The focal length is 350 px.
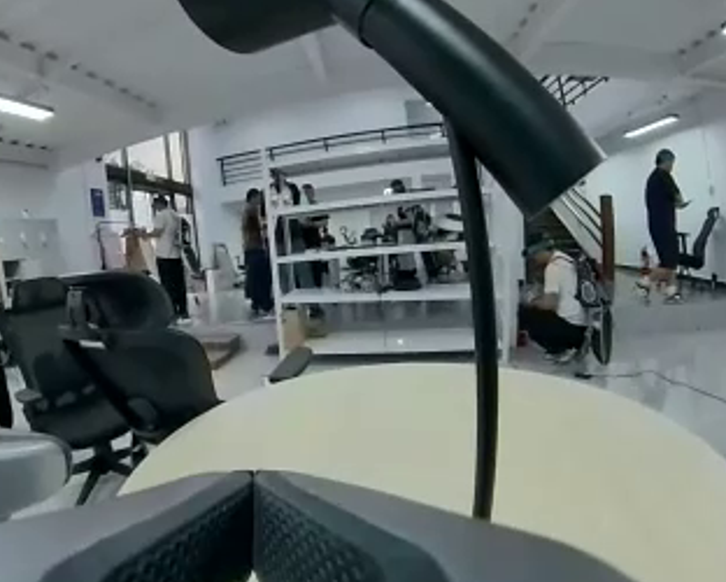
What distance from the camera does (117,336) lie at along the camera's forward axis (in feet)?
2.095

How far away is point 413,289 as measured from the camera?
3280mm

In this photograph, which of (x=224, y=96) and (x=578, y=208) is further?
(x=578, y=208)

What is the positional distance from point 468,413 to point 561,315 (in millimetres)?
2421

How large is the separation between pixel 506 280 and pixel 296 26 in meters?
3.189

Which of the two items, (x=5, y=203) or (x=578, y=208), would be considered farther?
(x=578, y=208)

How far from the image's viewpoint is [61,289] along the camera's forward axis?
1448 mm

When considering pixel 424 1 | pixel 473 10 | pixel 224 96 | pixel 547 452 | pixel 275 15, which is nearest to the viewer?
pixel 424 1

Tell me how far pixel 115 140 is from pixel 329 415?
4.384m

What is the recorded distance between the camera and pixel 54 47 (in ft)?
5.410

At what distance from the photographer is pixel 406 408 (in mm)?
803

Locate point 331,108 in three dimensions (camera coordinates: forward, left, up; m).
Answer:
(7.395, 0.531, 4.039)

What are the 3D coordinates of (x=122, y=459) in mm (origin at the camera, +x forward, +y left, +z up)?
(1413, 1177, -891)

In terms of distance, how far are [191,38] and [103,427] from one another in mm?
2857

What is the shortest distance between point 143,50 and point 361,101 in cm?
632.4

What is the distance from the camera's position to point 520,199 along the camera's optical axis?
0.510ft

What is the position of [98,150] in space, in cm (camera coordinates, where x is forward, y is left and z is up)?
(337.5, 315.3, 182.0)

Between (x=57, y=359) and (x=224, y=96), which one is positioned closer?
(x=57, y=359)

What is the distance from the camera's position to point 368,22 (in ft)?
0.511

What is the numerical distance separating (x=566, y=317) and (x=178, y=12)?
366.1 cm

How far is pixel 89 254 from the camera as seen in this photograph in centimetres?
407.0

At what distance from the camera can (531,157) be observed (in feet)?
0.466

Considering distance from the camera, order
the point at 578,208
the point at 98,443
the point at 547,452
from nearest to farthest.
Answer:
the point at 547,452
the point at 98,443
the point at 578,208
